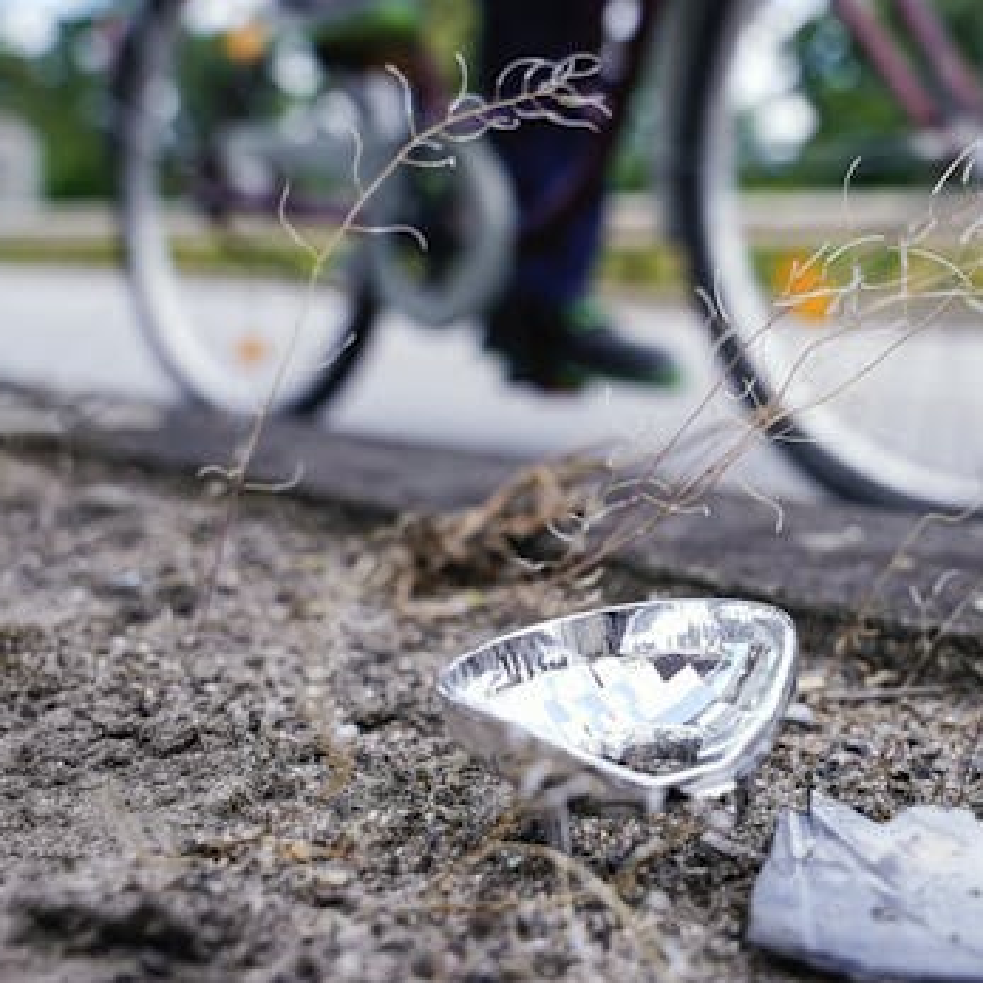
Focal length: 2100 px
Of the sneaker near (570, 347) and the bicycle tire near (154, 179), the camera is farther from the bicycle tire.
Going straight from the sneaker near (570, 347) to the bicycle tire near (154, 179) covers 1.03 m.
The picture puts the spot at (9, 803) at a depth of 1.38 m.
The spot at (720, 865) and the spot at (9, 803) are 0.48 m apart.
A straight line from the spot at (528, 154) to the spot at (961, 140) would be 0.61 m long.
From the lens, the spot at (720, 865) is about 1.32 m away.
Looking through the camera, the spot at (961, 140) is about 2.24 m away.
